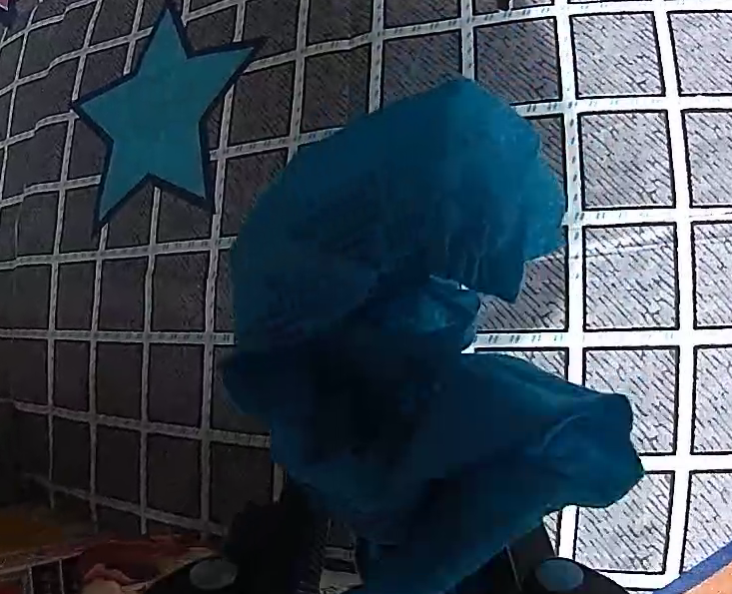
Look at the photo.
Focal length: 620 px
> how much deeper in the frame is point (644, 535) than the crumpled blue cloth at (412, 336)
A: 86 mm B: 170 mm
A
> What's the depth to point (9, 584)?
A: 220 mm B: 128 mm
A
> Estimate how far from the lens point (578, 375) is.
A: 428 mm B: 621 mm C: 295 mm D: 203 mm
D
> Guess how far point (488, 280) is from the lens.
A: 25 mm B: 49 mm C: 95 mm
C
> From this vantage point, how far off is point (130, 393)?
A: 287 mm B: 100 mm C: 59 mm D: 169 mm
A
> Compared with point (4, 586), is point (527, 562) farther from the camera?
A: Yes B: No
B
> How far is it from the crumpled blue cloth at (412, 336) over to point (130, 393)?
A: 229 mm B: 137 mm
A
